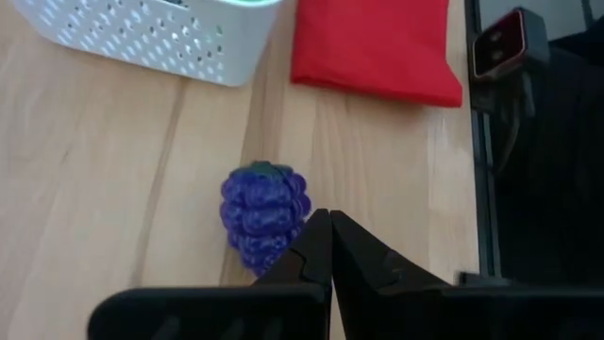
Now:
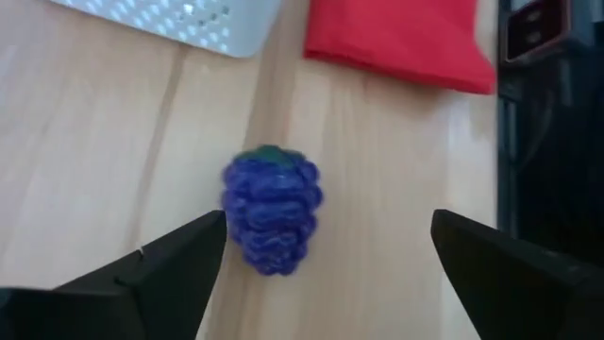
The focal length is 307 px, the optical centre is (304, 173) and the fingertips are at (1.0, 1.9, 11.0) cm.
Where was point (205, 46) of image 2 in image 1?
[203, 78]
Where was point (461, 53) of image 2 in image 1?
[431, 72]
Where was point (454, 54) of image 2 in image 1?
[425, 73]
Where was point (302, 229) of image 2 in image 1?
[292, 232]
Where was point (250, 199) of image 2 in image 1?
[245, 208]
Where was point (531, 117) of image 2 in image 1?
[504, 127]
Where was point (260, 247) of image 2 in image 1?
[256, 251]
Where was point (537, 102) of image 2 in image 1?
[506, 114]
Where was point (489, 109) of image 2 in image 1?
[466, 119]
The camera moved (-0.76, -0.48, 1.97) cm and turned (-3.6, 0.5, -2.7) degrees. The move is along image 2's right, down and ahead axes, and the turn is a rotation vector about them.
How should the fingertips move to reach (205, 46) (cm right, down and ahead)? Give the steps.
Same point in image 1: (203, 78)
Lens distortion: small
Without the rotation = (203, 78) rotated by (3.6, -0.5, 2.7) degrees = (203, 51)
Shift in y = 51 − 46 = 5 px, too small to triangulate
Depth by eye ≈ 16.9 cm
Right of the camera = (x − centre x) × depth / focal length = (205 − 304) × 16.9 / 307 = -5.4 cm
Down from the camera = (y − centre y) × depth / focal length = (46 − 173) × 16.9 / 307 = -7.0 cm
From the fingertips = (right, down, depth) − fingertips = (-5.4, -7.0, 16.9) − (1.0, 1.9, 11.0) = (-6.4, -8.9, 5.9) cm
If I closed now, would that point be between the fingertips? no
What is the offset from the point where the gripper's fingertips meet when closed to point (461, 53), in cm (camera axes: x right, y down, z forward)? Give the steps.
Same point in image 1: (431, 72)
Lens distortion: small
Without the rotation = (431, 72) rotated by (3.6, -0.5, 2.7) degrees = (436, 57)
Shift in x = 436 − 461 = -25 px
Pixels from centre = 436 − 304 = 132 px
Depth = (focal length × move right − pixels from centre × move ahead) / shift = (307 × (-0.76) − 132 × 1.97) / (-25) = (-233.32 − 260.04) / (-25) = -493.36 / (-25) = 19.7 cm
Right of the camera ≈ 10.2 cm
Down from the camera ≈ -7.8 cm
From the fingertips = (right, down, depth) − fingertips = (10.2, -7.8, 19.7) − (1.0, 1.9, 11.0) = (9.2, -9.7, 8.7) cm
If I closed now, would that point be between the fingertips? no
